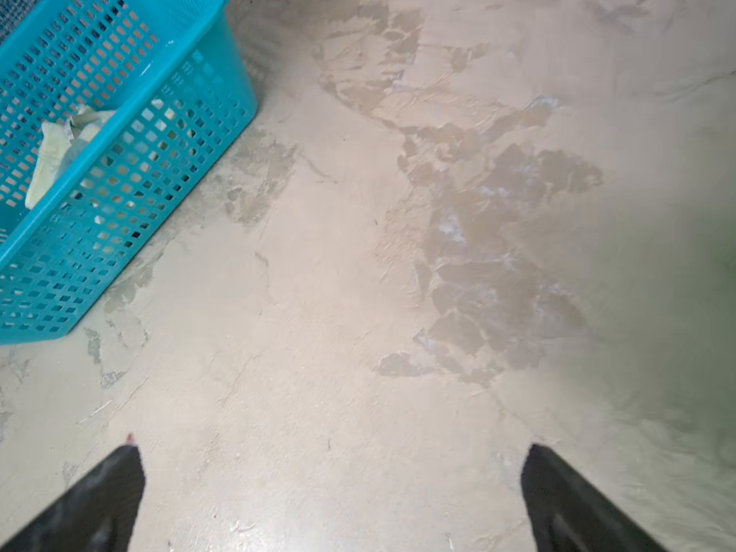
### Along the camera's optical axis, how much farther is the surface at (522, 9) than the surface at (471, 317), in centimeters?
5.2 cm.

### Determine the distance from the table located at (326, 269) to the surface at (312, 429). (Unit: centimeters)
9.9 cm.

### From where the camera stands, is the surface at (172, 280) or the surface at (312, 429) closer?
The surface at (312, 429).

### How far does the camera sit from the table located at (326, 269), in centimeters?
28.0 cm.

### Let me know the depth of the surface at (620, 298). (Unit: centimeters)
22.0 cm.

